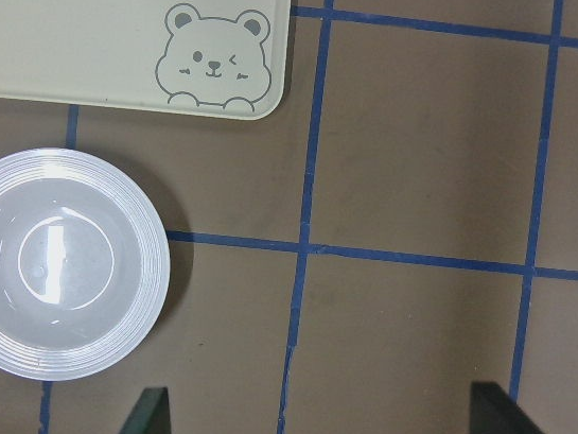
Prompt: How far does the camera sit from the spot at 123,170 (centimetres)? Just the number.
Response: 49.7

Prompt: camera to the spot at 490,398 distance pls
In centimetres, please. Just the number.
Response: 13.4

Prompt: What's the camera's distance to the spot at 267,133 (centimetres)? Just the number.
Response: 50.1

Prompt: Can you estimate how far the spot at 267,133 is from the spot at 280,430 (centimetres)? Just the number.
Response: 30.7

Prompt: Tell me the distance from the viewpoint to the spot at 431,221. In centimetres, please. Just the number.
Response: 51.2

